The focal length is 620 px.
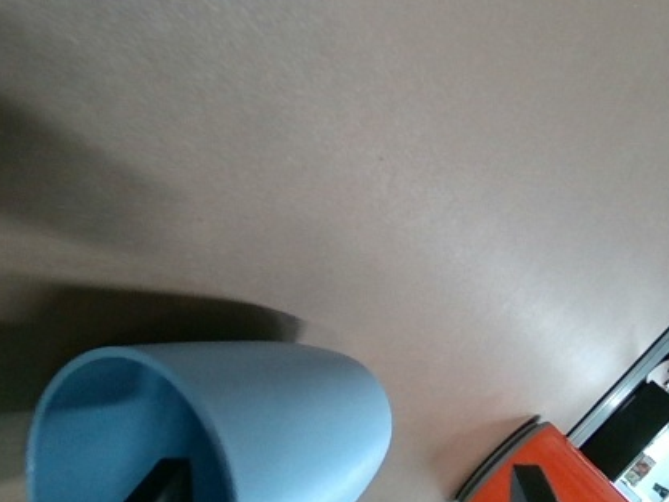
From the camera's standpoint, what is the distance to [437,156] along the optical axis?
0.764 feet

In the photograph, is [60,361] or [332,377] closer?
[60,361]

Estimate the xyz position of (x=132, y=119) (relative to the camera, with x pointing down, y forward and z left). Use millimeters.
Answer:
(-29, 142, 44)

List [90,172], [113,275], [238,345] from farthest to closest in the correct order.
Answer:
[238,345]
[113,275]
[90,172]

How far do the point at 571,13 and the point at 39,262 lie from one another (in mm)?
199

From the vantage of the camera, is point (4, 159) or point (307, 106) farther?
point (307, 106)

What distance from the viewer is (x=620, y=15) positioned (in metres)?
0.254

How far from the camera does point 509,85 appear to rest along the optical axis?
23.4 centimetres

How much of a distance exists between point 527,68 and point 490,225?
92mm

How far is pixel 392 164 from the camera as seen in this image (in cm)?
21.7

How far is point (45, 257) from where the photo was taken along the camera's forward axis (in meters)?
0.151

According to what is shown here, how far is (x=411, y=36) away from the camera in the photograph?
0.181 meters

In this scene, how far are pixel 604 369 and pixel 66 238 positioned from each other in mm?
993

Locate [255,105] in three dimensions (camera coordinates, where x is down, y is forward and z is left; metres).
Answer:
(-0.037, 0.161, 0.020)

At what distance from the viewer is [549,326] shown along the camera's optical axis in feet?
1.747

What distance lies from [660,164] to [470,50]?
301mm

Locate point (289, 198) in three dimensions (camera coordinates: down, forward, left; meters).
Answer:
(-0.016, 0.193, 0.013)

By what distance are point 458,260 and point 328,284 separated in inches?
3.68

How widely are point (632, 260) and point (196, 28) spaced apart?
1.837ft

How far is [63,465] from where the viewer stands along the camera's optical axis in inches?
7.14

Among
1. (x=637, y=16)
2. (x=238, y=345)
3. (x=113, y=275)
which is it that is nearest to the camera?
(x=113, y=275)

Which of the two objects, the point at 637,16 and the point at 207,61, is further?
the point at 637,16

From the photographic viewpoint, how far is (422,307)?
1.041ft
